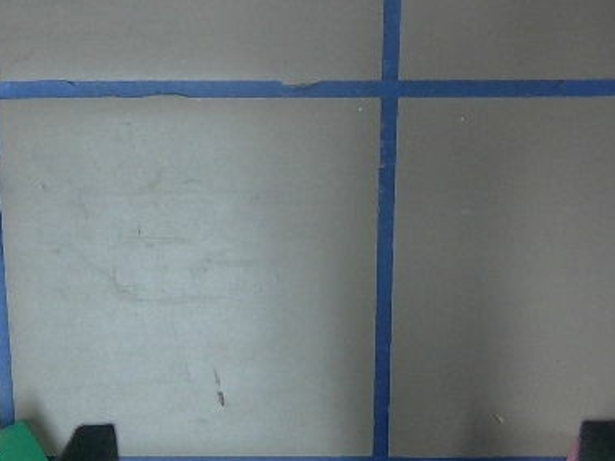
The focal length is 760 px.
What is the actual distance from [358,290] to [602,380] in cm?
16.5

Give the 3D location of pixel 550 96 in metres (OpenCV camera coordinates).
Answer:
(0.143, -0.079, 0.454)

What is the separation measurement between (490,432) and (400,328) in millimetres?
90

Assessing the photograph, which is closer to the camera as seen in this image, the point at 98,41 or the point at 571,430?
the point at 98,41

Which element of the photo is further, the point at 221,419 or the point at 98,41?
the point at 221,419

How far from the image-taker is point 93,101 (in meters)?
0.45

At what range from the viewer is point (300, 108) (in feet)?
1.49

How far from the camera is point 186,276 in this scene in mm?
468

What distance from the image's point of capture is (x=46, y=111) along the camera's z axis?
1.484 feet

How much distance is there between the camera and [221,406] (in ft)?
1.58

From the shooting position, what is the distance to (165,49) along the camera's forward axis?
0.45m

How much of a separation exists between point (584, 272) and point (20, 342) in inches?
13.89

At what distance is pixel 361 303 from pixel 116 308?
152mm

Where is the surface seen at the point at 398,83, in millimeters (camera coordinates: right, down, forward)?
(53, -86, 452)

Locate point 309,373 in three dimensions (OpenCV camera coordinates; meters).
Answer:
(0.001, 0.090, 0.478)

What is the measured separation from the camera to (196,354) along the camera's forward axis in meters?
0.48

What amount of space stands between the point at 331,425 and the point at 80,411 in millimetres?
160

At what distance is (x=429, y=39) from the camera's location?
17.66 inches

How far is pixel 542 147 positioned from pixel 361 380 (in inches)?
7.08

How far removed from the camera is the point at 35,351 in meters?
0.47
